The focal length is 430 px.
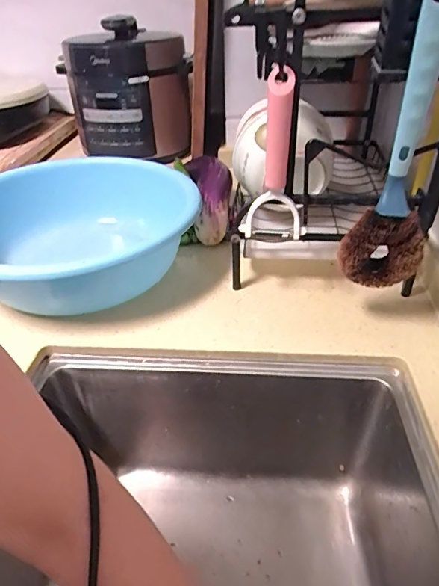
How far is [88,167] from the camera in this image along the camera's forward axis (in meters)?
0.752

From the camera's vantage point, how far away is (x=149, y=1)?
1030 mm

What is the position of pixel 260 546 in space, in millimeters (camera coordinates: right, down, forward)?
(51, 315, 529)

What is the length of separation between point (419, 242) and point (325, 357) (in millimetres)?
159

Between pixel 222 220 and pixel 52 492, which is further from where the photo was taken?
pixel 222 220

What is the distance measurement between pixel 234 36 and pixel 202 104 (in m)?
0.131

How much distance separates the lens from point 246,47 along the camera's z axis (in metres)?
0.773

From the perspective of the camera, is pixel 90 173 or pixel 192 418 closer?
pixel 192 418

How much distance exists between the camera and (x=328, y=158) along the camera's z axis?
22.81 inches

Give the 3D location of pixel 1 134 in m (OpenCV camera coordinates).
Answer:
(-0.525, -0.383, 1.028)

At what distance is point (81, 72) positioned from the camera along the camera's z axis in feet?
2.899

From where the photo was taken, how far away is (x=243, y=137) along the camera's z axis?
61.3 cm

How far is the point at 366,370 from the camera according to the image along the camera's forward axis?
48.7 cm

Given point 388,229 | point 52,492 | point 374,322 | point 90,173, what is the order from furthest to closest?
point 90,173
point 374,322
point 388,229
point 52,492

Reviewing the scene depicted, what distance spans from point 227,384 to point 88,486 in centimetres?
26.7

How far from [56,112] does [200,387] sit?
3.407ft

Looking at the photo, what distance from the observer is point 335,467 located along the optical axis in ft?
1.874

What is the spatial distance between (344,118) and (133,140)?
1.470 feet

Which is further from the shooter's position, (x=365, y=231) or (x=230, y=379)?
(x=230, y=379)

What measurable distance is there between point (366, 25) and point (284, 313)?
0.327 m

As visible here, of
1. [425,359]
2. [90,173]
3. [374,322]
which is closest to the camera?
[425,359]

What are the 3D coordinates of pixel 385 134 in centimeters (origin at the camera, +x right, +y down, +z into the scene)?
(29.6, -28.3, 76.0)

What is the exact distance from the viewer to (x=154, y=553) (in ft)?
0.942
